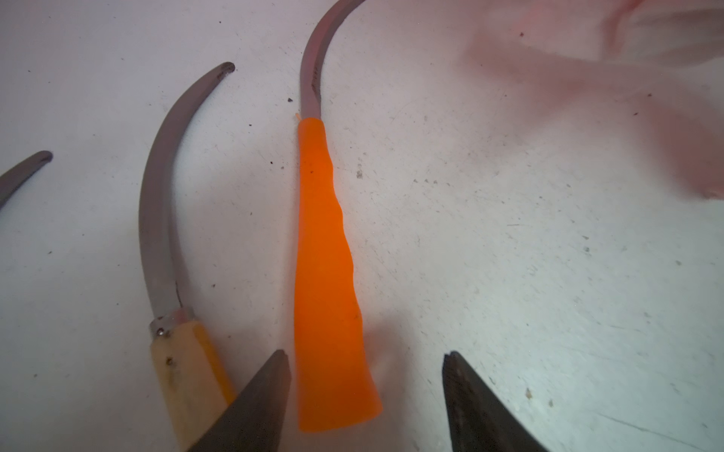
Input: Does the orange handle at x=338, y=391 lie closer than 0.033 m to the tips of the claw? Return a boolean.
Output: True
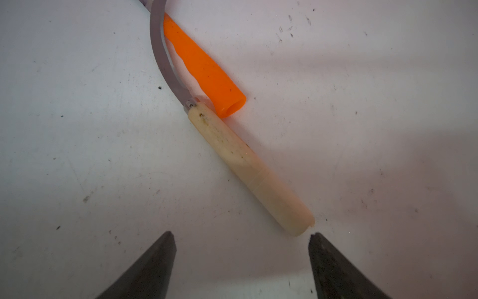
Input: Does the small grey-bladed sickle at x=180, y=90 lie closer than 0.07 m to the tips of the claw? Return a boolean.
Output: False
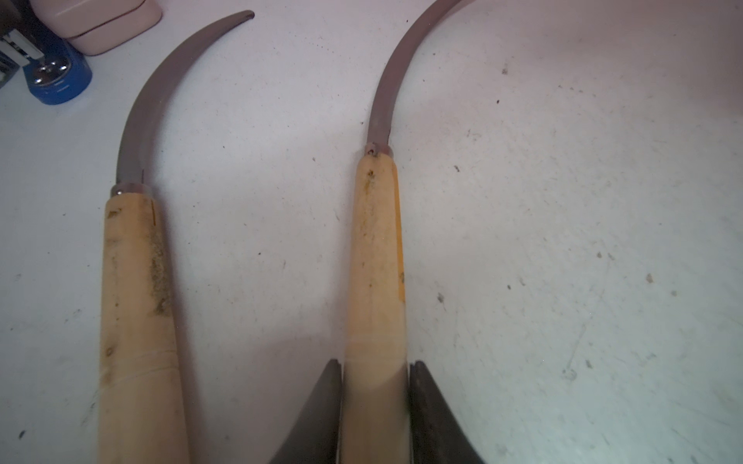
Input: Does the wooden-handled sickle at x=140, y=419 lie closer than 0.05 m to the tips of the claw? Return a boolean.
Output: False
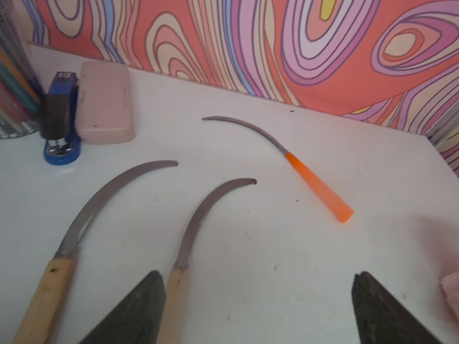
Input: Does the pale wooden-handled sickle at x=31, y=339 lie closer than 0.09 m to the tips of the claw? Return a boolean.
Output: False
